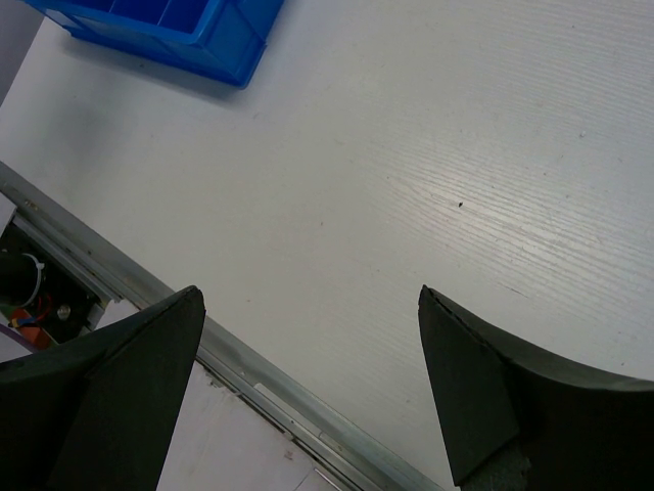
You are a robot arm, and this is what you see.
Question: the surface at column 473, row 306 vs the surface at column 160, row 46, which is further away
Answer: It's the surface at column 160, row 46.

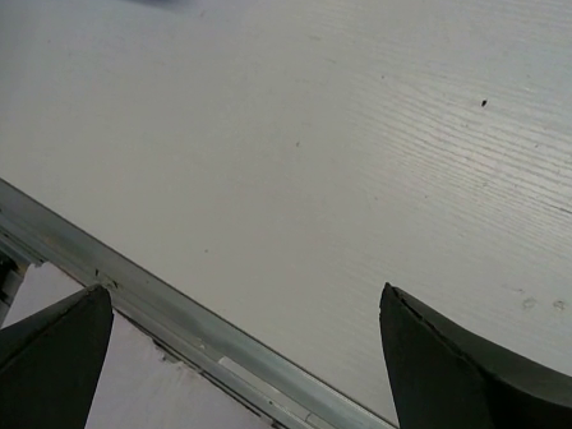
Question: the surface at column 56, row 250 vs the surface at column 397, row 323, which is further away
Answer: It's the surface at column 56, row 250.

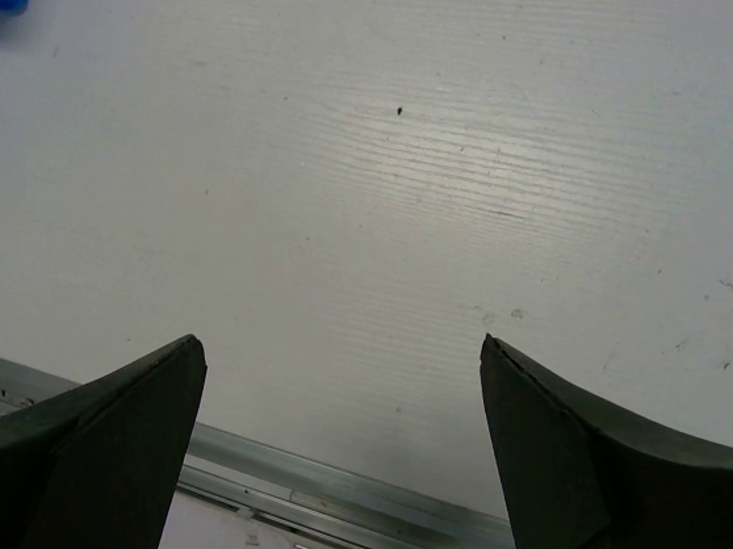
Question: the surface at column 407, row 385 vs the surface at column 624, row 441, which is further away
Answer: It's the surface at column 407, row 385.

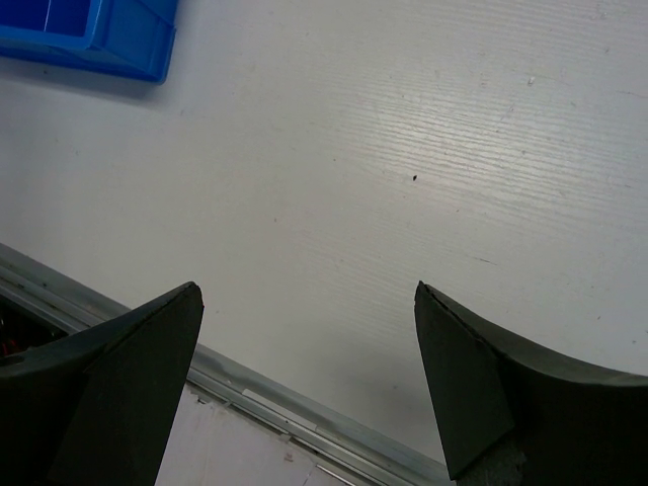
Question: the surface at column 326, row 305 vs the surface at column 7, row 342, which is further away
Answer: It's the surface at column 7, row 342.

